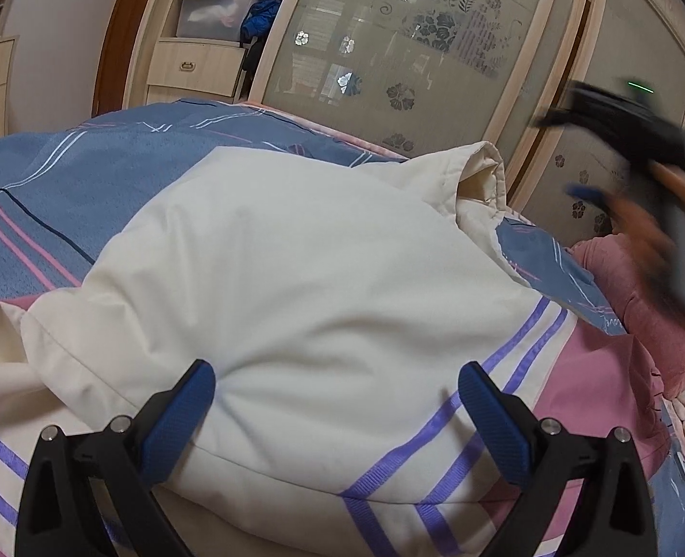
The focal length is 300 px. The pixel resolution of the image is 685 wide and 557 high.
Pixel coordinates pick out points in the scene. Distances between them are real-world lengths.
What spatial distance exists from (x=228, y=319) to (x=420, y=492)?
0.099 meters

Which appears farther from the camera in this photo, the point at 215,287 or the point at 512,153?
the point at 512,153

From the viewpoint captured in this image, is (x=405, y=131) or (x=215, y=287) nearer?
(x=215, y=287)

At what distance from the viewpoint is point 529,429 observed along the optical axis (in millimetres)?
63

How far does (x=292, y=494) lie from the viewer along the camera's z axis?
7.9 cm

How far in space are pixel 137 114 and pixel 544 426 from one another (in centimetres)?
70.7

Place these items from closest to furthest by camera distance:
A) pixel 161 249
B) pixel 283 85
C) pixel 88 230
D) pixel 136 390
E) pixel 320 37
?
pixel 136 390, pixel 161 249, pixel 88 230, pixel 320 37, pixel 283 85

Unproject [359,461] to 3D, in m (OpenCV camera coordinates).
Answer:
(0.006, 0.063, 0.088)

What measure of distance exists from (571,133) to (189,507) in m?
1.267

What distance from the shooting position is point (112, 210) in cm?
16.9

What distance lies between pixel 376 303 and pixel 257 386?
0.056 metres

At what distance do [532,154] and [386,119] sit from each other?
55.2 centimetres

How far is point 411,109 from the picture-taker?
2.662ft

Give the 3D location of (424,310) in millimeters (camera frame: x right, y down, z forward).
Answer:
(33, 13, 118)

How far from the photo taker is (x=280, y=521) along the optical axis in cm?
7.3

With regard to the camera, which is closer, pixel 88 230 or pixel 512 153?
pixel 88 230

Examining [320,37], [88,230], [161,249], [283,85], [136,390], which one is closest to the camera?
[136,390]

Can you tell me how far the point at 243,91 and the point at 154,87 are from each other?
0.421 m

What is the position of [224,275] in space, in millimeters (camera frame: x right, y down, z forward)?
(-49, -1, 117)

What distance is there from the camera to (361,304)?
0.374 ft

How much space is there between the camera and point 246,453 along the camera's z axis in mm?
85

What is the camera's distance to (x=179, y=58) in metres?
0.765

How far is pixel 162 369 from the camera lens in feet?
0.316
